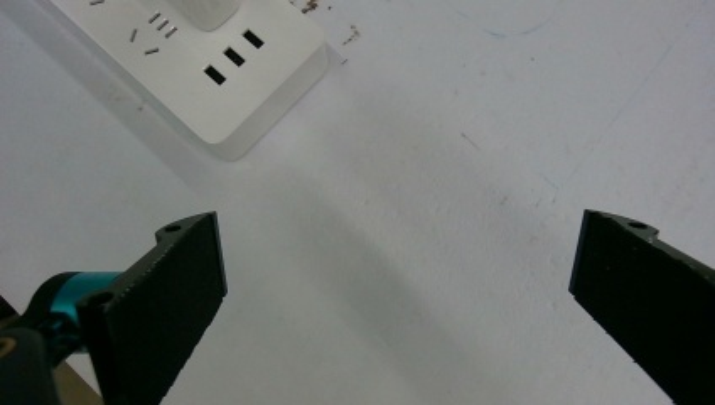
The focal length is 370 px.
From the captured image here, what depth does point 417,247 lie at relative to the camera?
205 mm

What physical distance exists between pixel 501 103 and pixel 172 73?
0.186 meters

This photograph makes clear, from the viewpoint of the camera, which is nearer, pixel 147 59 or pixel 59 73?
pixel 147 59

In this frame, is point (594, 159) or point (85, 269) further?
point (594, 159)

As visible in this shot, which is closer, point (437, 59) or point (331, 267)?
point (331, 267)

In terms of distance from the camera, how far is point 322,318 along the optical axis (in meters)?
0.196

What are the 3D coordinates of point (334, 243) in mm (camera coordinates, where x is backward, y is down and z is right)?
(-204, 23, -12)

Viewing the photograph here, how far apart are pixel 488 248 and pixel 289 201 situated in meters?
0.115

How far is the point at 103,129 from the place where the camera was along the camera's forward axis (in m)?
0.211

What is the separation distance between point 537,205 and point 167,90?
211 mm

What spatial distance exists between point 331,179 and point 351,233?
0.108ft

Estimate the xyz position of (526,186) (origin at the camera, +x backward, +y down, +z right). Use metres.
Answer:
(-0.213, -0.009, 0.099)

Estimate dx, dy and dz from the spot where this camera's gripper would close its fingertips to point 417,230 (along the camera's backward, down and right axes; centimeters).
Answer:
(-9.4, 0.9, 2.5)

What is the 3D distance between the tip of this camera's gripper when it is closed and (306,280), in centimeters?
10.1

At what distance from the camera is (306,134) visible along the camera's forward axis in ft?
0.702

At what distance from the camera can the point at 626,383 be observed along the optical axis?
0.196m

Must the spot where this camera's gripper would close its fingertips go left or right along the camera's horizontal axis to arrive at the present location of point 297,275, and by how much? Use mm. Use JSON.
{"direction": "left", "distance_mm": 41}

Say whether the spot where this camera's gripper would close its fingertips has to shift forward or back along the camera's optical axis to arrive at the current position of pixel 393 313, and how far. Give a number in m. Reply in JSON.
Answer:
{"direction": "forward", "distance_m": 0.086}

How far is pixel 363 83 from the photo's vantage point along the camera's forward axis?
0.221m

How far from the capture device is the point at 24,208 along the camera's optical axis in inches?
7.92

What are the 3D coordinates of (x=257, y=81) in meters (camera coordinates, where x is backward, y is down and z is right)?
(-0.188, -0.062, -0.051)

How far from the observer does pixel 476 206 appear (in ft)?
0.689

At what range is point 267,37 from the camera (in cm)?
19.3

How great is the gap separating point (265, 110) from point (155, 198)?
0.080 meters

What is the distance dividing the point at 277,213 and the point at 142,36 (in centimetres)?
11.6
